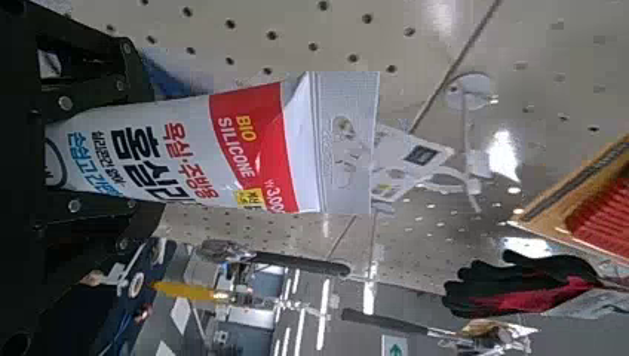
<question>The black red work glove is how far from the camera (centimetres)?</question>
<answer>32.4</answer>
